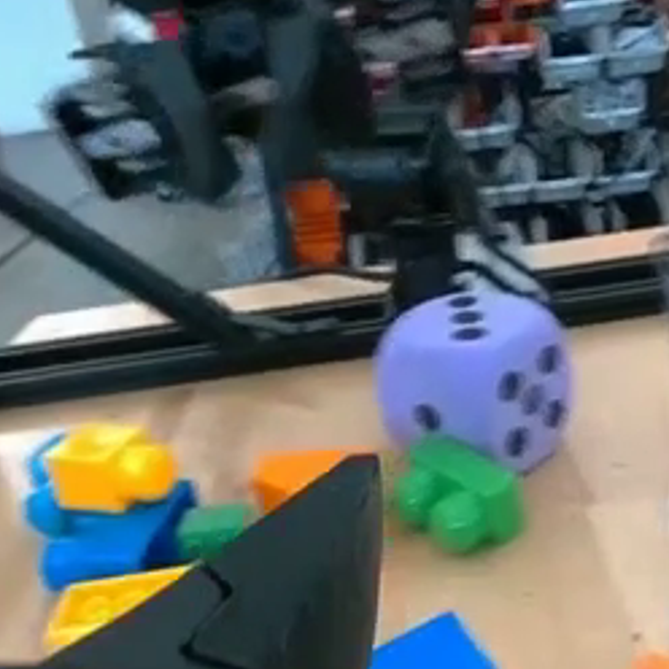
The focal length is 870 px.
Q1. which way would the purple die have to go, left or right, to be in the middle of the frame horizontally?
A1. Left.

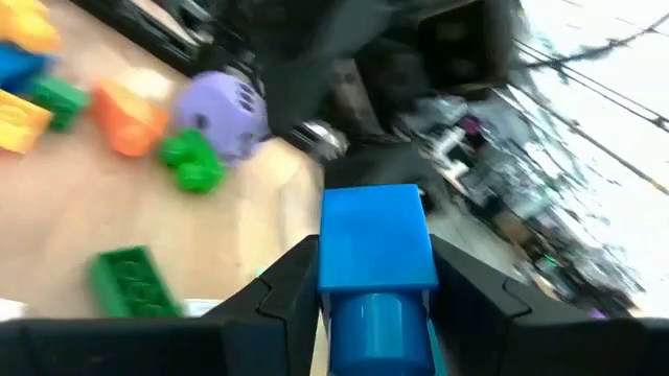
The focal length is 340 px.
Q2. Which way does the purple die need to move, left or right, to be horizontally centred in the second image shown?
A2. Right.

